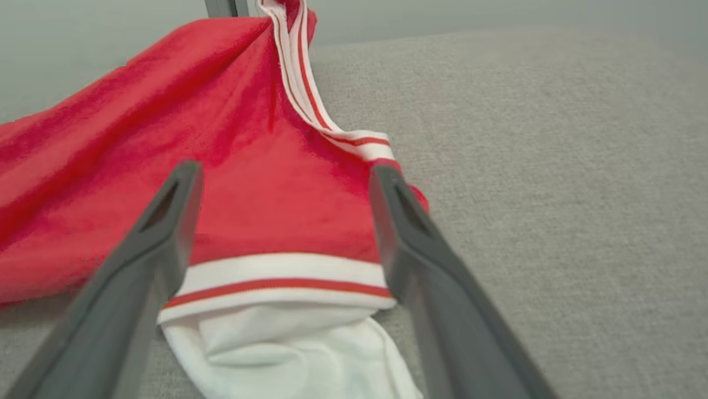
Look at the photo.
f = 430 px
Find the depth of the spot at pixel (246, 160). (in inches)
about 9.8 inches
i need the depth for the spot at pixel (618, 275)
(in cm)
about 20.4 centimeters
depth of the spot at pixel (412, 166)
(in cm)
about 25.0 centimeters
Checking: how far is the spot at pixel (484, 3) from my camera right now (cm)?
about 63.7 centimeters
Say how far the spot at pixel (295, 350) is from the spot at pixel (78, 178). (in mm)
about 165 millimeters
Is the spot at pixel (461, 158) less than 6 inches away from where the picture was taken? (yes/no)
no
